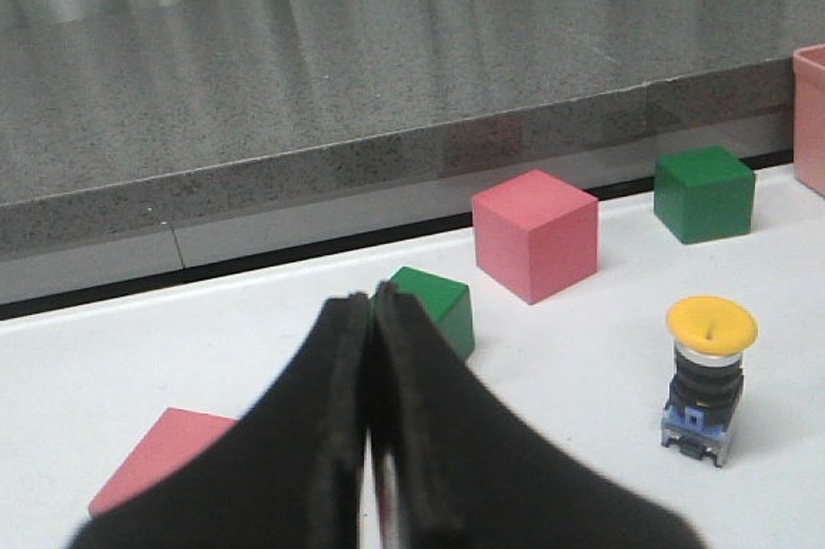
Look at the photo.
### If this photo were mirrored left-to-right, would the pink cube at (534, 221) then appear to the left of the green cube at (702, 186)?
No.

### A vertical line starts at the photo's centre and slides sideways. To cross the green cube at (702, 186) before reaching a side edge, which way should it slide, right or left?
Right.

